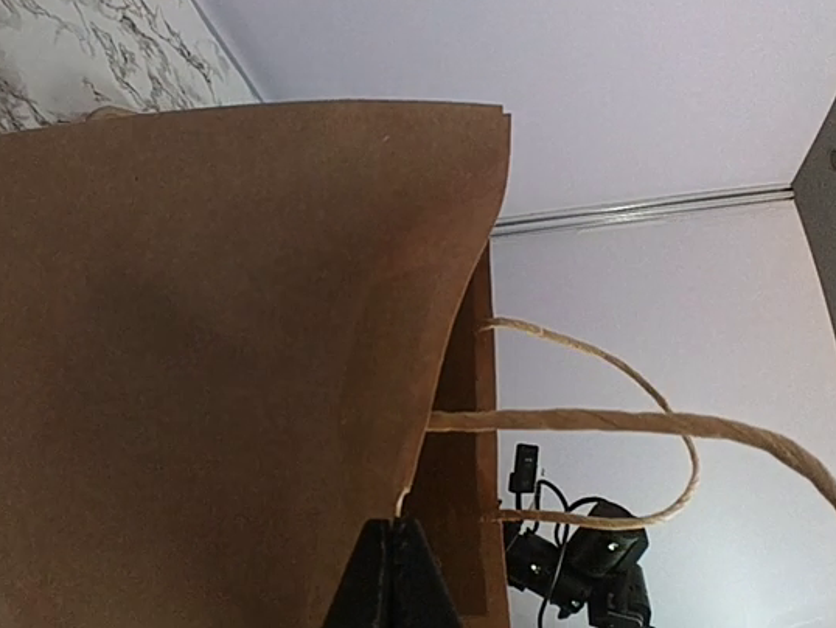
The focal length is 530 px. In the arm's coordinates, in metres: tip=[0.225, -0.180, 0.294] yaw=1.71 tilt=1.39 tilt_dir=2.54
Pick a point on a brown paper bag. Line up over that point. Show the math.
Brown paper bag: at (165, 327)
Going straight down, the gripper lands: left of the picture
Offset right in the picture ≈ 0.006 m
Offset up in the picture ≈ 0.051 m
Picture right, in the arm's axes = (cos(yaw), sin(yaw)) = (cos(1.71), sin(1.71)) = (-0.139, 0.990)
Picture up, in the arm's axes = (-sin(yaw), cos(yaw)) = (-0.990, -0.139)
Move = offset right × picture right + offset up × picture up = 0.006 × (-0.139, 0.990) + 0.051 × (-0.990, -0.139) = (-0.051, -0.001) m
Target = tip + move = (0.225, -0.180) + (-0.051, -0.001) = (0.174, -0.181) m
Distance to move = √((-0.051)² + (-0.001)²) = 0.051 m
Lined up before moving (within 0.02 m)? 0.051 ≥ 0.02, so no
